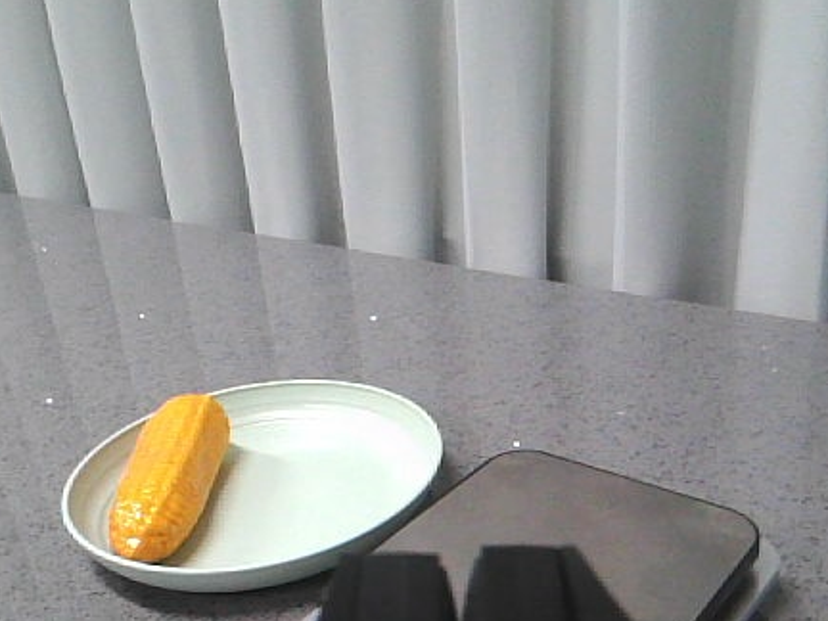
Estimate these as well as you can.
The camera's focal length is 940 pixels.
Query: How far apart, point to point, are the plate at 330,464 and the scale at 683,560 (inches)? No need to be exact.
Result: 9
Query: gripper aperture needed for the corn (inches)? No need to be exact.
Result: 2
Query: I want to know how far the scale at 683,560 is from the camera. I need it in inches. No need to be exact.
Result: 15
